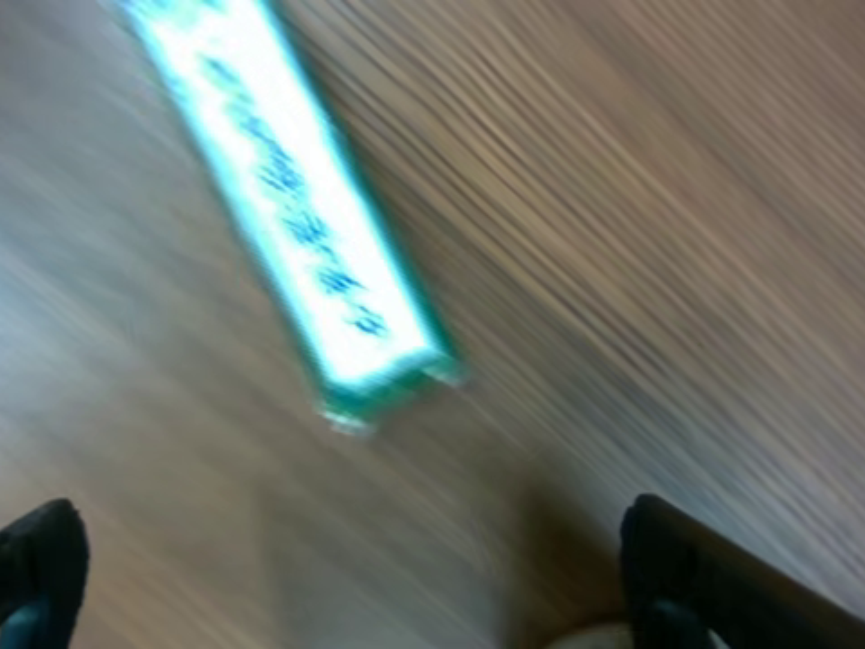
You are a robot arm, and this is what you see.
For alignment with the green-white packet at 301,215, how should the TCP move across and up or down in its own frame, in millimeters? left 11 mm, up 39 mm
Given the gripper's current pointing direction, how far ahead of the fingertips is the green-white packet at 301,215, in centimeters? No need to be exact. 5 cm
